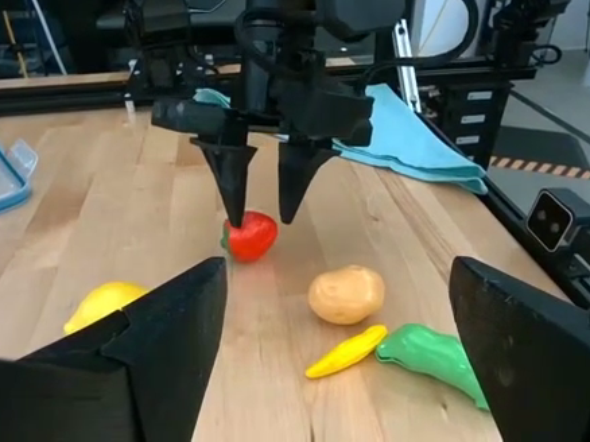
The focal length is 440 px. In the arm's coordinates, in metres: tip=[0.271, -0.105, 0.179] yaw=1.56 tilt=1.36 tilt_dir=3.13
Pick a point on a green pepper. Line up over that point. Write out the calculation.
Green pepper: at (427, 352)
Going straight down, the gripper lands: below the image
Gap right in the image: about 0.076 m
Gap up in the image: about 0.108 m
Image right, in the arm's axes = (cos(yaw), sin(yaw)) = (cos(1.56), sin(1.56)) = (0.011, 1.000)
Image up, in the arm's axes = (-sin(yaw), cos(yaw)) = (-1.000, 0.011)
Move = gap right * image right + gap up * image up = 0.076 * (0.011, 1.000) + 0.108 * (-1.000, 0.011) = (-0.107, 0.077) m
New position = tip + move = (0.271, -0.105) + (-0.107, 0.077) = (0.164, -0.028) m
Length of the move = sqrt((-0.107)^2 + 0.077^2) = 0.132 m
Lined up before moving (within 0.02 m)? 0.132 >= 0.02, so no
